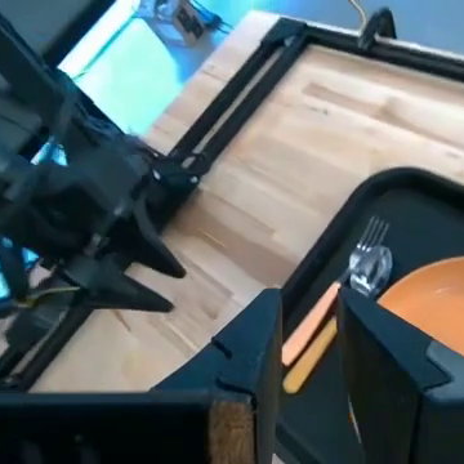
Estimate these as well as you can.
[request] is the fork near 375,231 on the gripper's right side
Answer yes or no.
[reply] Yes
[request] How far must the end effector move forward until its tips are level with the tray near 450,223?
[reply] Close to 36.1 centimetres.
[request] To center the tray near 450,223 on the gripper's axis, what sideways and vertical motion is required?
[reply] Shift 19.4 centimetres to the right and 10.4 centimetres down.
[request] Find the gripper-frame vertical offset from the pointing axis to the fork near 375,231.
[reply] The up/down move of the end effector in its own frame that lines it up with the fork near 375,231 is 12.3 centimetres down.
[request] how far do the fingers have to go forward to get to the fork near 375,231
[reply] Looks like 38.6 centimetres.
